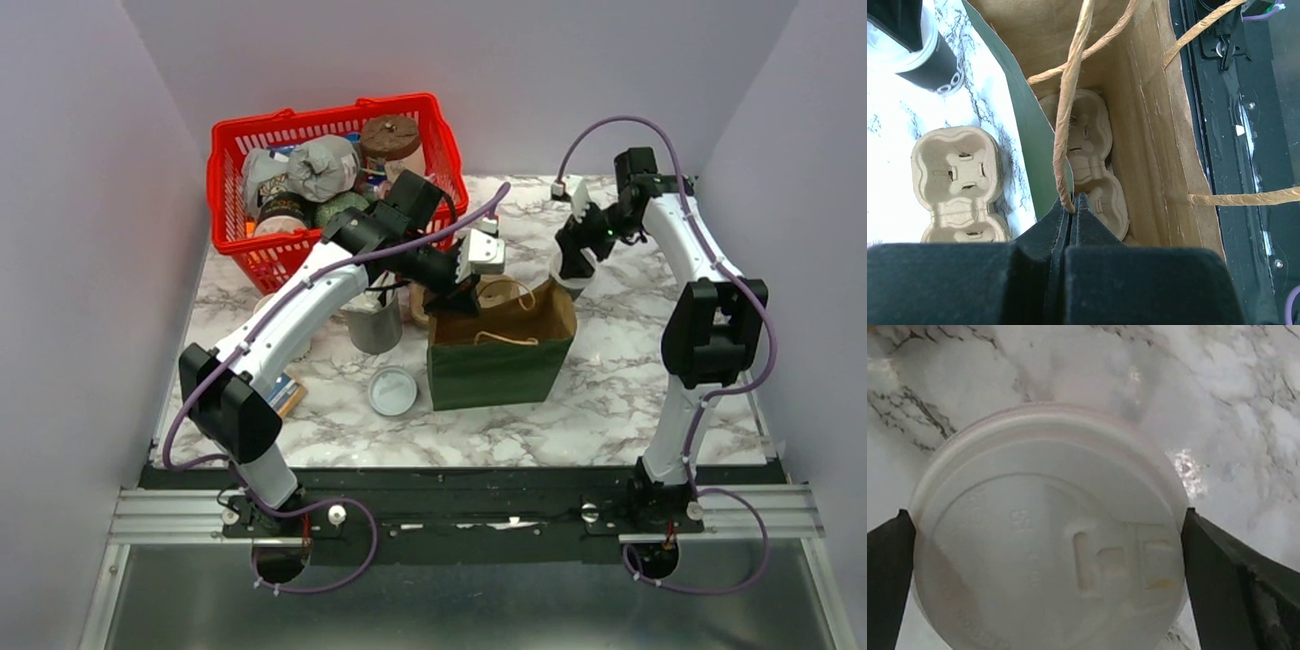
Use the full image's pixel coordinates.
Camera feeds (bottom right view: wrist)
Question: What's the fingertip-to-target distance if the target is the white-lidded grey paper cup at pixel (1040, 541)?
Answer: 0.5 centimetres

